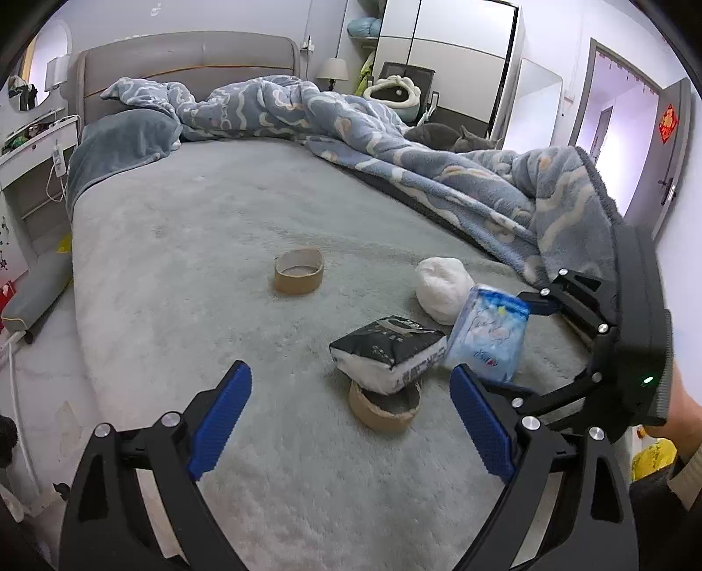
- How much distance lies between the surface at (239, 431) and the surface at (263, 432), point to point?
- ~1.6 centimetres
- I'd like the distance from the camera to the surface at (259, 274).
- It's roughly 25.6 centimetres from the lens.
- Is the surface at (239, 431) more remote from the camera than the surface at (472, 377)?
- yes
- Would you say the surface at (252, 72) or the surface at (263, 432) is farther from the camera?
- I think the surface at (252, 72).
- What's the z-distance of the surface at (357, 117) from the camera?
- 52.0 centimetres, roughly.
